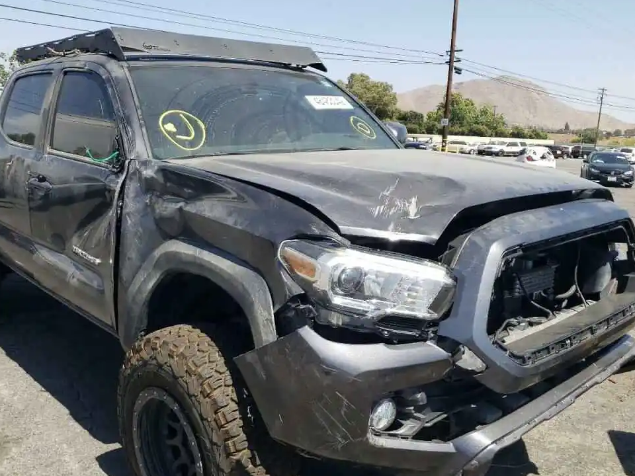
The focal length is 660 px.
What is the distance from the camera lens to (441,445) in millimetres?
2062

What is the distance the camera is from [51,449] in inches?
127

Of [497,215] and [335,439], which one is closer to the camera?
[335,439]

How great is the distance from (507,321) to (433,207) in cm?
58

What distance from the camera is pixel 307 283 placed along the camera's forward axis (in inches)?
81.2

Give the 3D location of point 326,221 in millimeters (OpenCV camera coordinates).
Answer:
(29, -55, 2184)

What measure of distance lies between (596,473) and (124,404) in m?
2.27

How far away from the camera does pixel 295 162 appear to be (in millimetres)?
2832

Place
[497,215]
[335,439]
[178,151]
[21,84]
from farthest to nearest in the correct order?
[21,84]
[178,151]
[497,215]
[335,439]

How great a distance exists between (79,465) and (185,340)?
1.18 metres

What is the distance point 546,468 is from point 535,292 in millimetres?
1086

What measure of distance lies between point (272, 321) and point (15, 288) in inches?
198

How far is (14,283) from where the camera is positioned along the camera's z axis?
21.2 ft

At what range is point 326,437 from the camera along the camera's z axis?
201cm

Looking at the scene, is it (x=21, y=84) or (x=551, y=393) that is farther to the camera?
(x=21, y=84)

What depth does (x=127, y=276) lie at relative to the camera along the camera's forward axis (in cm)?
281

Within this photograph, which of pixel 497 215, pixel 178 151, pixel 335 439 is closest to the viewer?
pixel 335 439

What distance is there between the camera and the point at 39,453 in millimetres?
3170

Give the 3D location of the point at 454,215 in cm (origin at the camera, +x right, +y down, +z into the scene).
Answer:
(45, -7, 221)

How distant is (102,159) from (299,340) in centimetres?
165

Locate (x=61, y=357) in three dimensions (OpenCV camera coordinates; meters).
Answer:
(-1.80, 0.84, 4.52)

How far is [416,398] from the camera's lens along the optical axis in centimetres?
209

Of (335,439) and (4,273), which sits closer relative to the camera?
(335,439)
